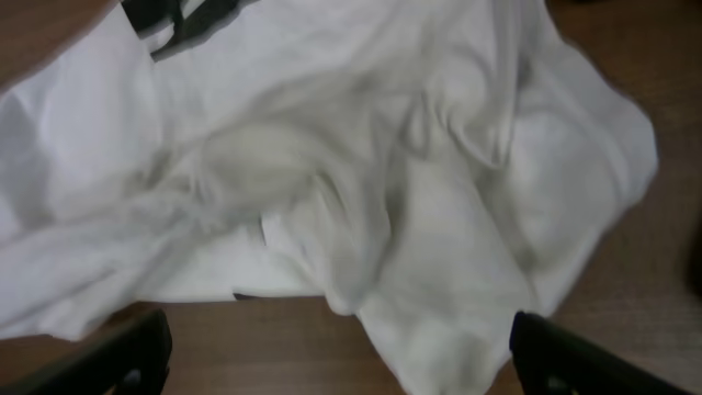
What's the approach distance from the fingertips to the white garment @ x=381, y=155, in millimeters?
About 80 millimeters
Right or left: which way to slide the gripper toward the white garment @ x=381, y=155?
Right
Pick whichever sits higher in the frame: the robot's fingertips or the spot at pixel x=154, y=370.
The robot's fingertips
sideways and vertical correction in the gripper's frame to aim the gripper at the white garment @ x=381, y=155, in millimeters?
15 millimeters right, 22 millimeters up
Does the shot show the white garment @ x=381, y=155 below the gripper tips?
No
